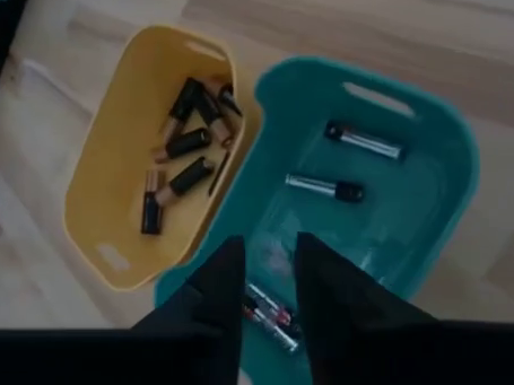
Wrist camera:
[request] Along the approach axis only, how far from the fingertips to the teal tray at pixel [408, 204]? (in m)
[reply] 0.070 metres
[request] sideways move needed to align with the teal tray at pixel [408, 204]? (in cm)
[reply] right by 7.7 centimetres
